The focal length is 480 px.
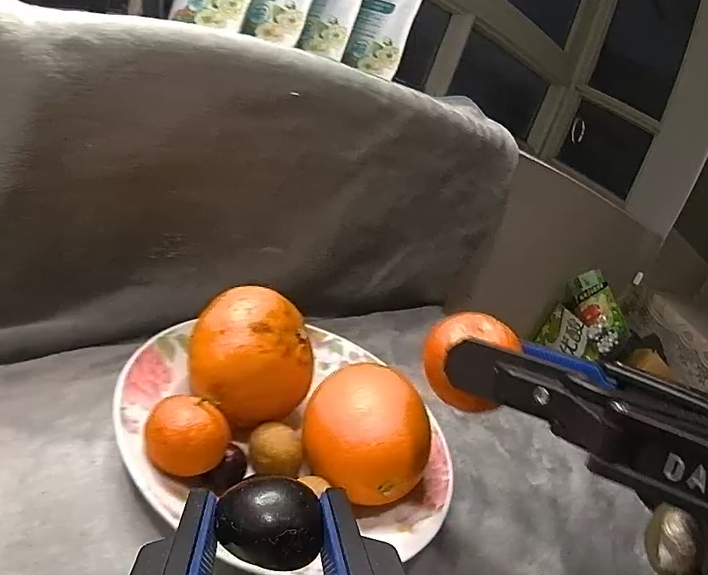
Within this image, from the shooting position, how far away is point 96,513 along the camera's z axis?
170 mm

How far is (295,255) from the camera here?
34.2 cm

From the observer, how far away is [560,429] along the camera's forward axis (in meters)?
0.132

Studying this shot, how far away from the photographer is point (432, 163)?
37.9 cm

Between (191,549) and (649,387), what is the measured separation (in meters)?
0.182

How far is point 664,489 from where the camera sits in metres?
0.097

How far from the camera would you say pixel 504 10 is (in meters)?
1.347

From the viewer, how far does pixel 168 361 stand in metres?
0.242

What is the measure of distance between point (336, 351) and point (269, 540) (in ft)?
0.693

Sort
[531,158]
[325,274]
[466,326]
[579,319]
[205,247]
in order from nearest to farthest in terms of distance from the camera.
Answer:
[466,326], [205,247], [325,274], [531,158], [579,319]

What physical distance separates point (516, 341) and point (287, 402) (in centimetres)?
11.6

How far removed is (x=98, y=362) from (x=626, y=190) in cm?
192.9

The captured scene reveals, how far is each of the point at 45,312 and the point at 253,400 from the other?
141 millimetres

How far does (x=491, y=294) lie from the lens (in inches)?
23.61

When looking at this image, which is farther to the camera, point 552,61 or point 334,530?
point 552,61

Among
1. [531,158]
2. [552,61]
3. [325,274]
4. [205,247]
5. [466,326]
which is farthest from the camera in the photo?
[552,61]

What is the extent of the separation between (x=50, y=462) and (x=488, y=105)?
1718 millimetres

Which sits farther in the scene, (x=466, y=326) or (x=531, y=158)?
(x=531, y=158)

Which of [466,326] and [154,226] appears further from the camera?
[154,226]

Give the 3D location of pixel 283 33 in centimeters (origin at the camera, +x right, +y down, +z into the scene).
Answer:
(-5.7, -25.5, 42.7)

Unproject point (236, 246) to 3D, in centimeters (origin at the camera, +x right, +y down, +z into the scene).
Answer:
(-7.6, -2.8, 31.1)

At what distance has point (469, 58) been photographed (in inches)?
55.68

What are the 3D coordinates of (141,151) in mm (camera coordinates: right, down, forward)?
(-106, -75, 227)
